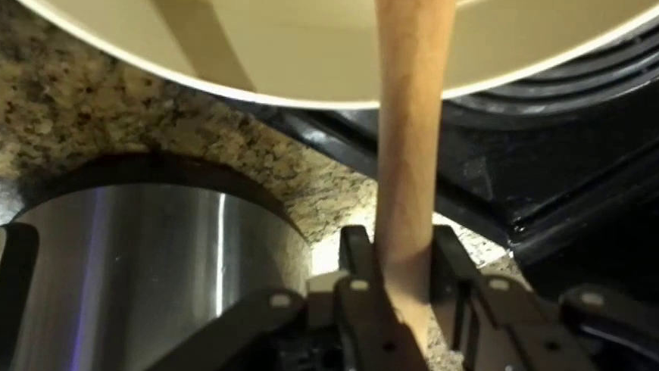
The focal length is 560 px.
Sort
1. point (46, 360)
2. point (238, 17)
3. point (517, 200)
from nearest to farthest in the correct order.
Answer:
point (238, 17)
point (46, 360)
point (517, 200)

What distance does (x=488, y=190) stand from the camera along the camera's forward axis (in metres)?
0.37

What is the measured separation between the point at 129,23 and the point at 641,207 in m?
0.33

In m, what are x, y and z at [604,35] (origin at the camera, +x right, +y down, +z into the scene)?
(0.093, -0.051, 0.197)

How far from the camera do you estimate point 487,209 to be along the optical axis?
383mm

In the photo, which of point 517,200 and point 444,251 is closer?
point 444,251

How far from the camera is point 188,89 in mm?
342

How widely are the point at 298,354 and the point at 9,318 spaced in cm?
23.9

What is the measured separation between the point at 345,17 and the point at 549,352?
15.9cm

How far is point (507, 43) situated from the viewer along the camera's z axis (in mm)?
210

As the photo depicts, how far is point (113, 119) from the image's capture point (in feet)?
1.16

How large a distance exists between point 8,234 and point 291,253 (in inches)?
6.95

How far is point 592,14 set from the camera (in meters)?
0.20

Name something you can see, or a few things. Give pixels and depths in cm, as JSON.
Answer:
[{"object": "steel cooker", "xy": [154, 263], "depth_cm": 31.0}, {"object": "wooden spoon", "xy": [415, 111], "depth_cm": 15.0}]

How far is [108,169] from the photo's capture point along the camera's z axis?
0.35 meters

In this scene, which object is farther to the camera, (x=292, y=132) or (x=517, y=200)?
(x=517, y=200)

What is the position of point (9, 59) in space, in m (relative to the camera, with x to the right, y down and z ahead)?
(-0.180, -0.071, 0.308)

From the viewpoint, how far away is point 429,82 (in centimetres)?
14.9
